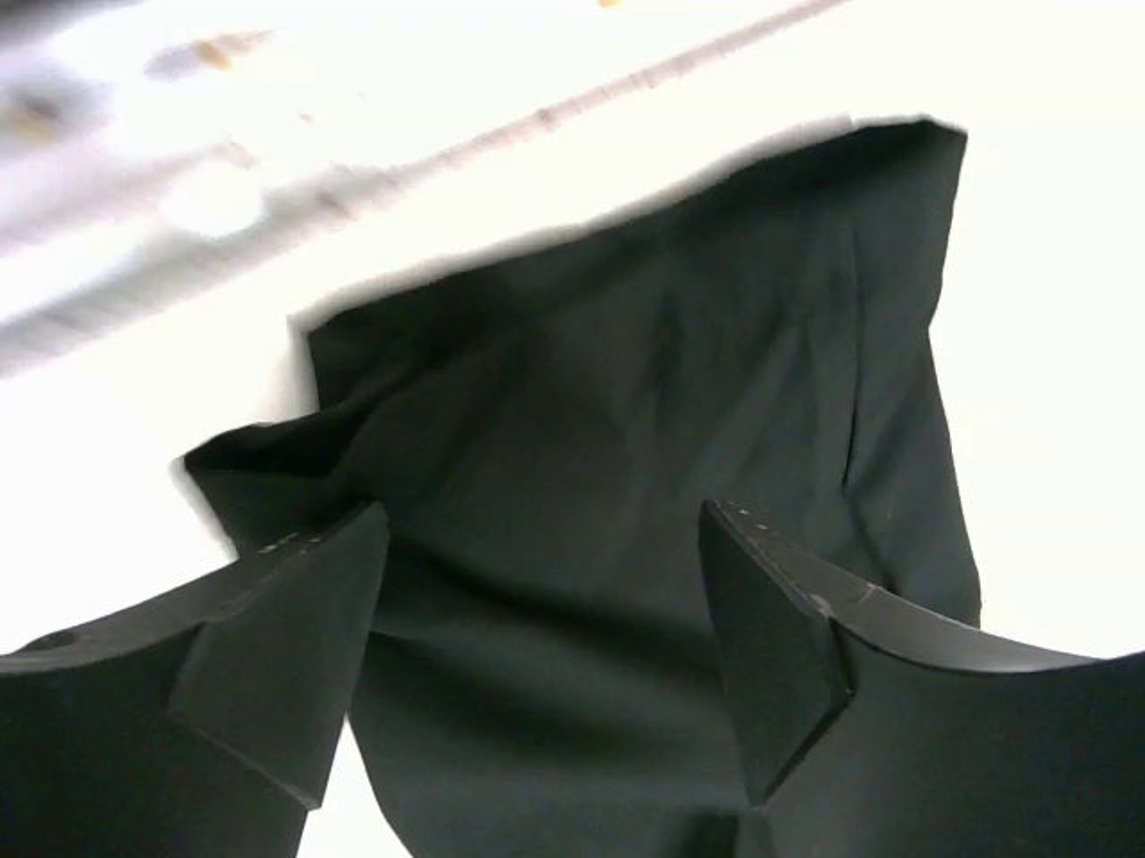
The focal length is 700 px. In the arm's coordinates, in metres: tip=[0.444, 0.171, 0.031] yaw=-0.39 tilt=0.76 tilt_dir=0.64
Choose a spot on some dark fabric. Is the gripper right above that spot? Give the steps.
Dark fabric: pixel (542, 410)
Going straight down, the gripper lands at: (514, 487)
Gap right in the picture ≈ 0.009 m
Gap up in the picture ≈ 0.019 m
Picture right, in the arm's axes = (cos(yaw), sin(yaw)) = (cos(-0.39), sin(-0.39)) = (0.925, -0.380)
Picture up, in the arm's axes = (-sin(yaw), cos(yaw)) = (0.380, 0.925)
Move = gap right · picture right + gap up · picture up = 0.009 · (0.925, -0.380) + 0.019 · (0.380, 0.925) = (0.016, 0.014) m
Goal = tip + move = (0.444, 0.171) + (0.016, 0.014) = (0.460, 0.185) m
Distance to move = √(0.016² + 0.014²) = 0.021 m
Lined up (within 0.02 m)? 0.021 ≥ 0.02, so no
